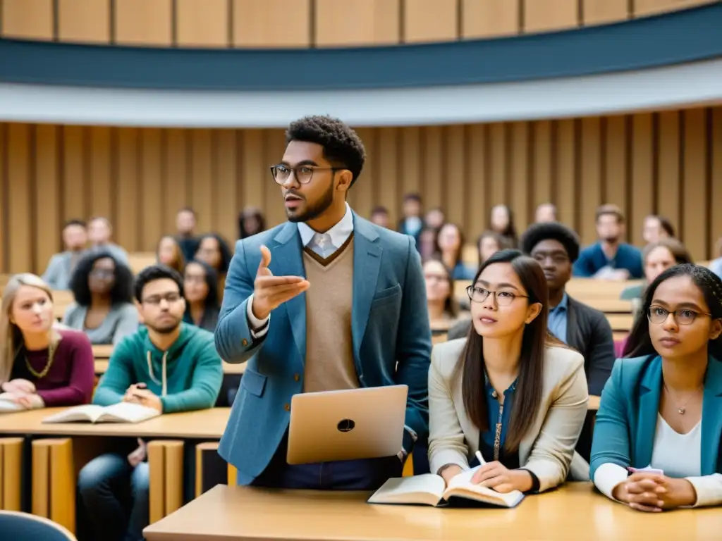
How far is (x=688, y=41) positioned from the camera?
6.73m

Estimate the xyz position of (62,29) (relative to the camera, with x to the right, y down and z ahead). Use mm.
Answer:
(-2920, -2354, 8672)

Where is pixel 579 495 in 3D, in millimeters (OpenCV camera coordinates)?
(525, 540, 2125)

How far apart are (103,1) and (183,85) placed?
141cm

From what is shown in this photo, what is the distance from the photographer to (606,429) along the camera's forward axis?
2217 mm

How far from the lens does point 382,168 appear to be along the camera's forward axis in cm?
1006

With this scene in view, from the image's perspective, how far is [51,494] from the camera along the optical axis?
298 centimetres

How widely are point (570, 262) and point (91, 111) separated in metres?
5.95

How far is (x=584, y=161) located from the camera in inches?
368

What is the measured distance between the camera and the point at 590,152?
933 cm

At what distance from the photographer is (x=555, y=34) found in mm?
7562

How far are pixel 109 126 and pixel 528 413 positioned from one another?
28.2 feet

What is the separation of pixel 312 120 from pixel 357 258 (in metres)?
0.34

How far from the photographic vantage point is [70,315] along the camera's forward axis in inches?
195

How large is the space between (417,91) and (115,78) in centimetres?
280

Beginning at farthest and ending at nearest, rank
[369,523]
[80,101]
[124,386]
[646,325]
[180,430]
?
[80,101] → [124,386] → [180,430] → [646,325] → [369,523]

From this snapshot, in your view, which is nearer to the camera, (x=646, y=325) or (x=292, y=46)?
(x=646, y=325)

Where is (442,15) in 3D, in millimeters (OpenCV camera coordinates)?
(809, -2540, 8812)

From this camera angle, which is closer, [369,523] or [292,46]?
[369,523]

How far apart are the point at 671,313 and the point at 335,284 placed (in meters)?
0.81

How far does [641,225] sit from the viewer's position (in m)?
9.10

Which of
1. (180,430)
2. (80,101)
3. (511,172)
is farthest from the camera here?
(511,172)

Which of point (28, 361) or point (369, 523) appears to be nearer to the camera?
point (369, 523)
